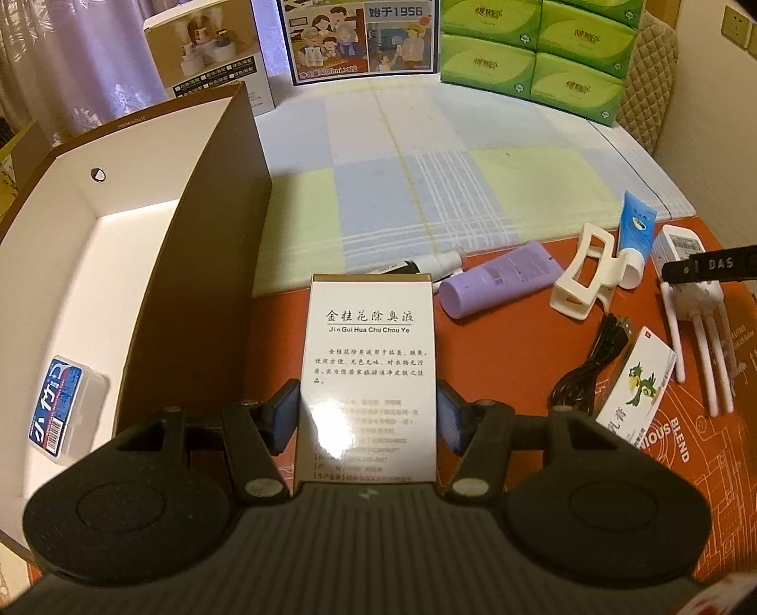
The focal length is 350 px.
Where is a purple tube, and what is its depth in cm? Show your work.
Pixel: (526, 270)
Edge pixels: (490, 261), (507, 301)
Size in pixels = √((507 − 490)² + (301 − 261)²) = 43 px
Real size ≈ 3.1 cm
Depth = focal length × real size / size in pixels = 350 × 3.1 / 43 = 25.2 cm
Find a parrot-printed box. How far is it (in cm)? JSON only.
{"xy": [629, 406], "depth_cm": 17.1}
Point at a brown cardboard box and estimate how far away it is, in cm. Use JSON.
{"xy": [127, 274], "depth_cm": 28.6}
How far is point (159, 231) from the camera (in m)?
0.313
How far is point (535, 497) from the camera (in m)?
0.053
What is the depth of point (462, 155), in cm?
34.4
